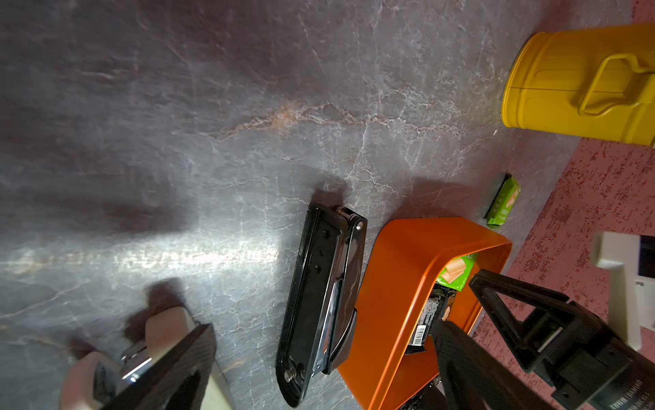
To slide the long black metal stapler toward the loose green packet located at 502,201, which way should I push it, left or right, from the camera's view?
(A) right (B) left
A
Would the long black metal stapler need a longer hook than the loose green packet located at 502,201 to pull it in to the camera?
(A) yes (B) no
B
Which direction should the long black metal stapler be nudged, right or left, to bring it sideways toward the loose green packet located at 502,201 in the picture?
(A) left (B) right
B
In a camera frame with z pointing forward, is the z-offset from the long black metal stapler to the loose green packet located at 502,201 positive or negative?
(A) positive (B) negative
A
